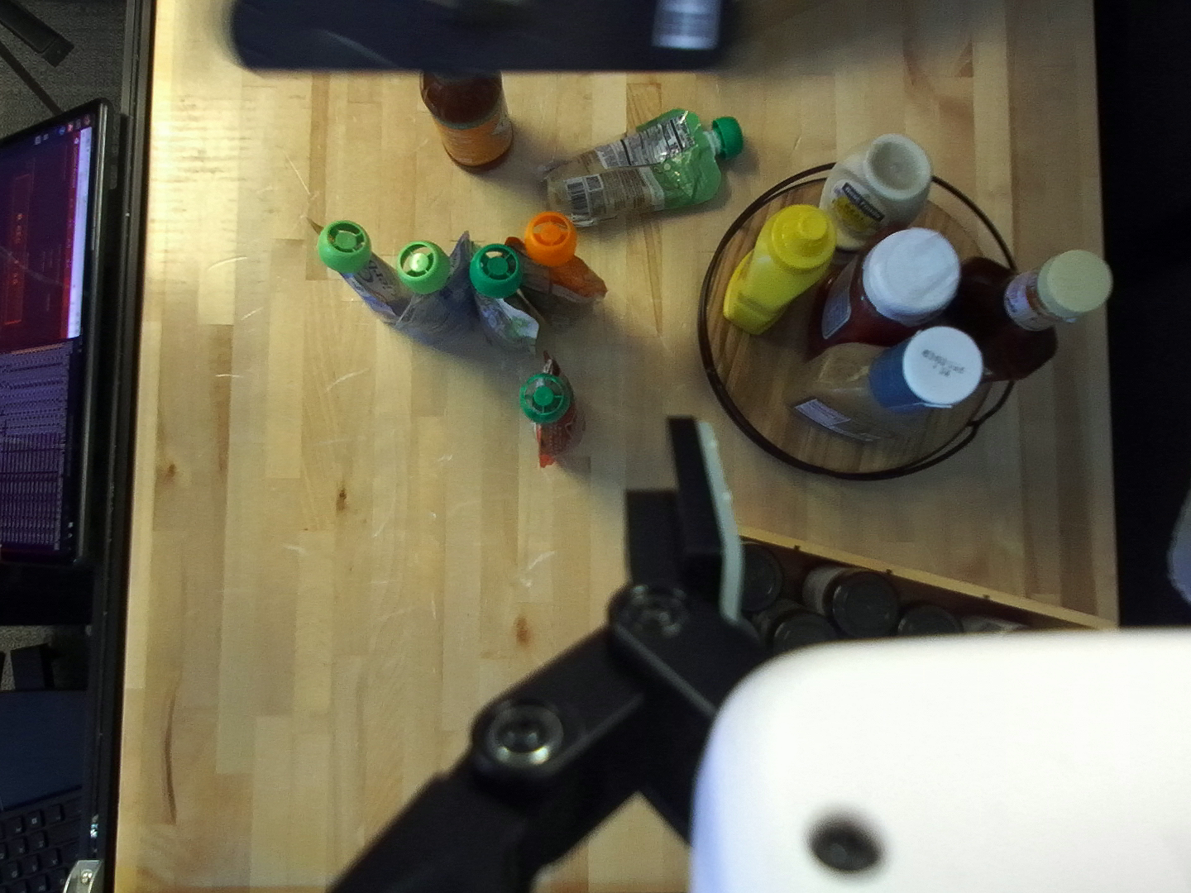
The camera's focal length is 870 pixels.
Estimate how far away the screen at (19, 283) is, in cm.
72.4
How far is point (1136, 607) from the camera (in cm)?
88.1
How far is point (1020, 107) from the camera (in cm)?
70.5
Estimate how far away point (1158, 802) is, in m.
0.07
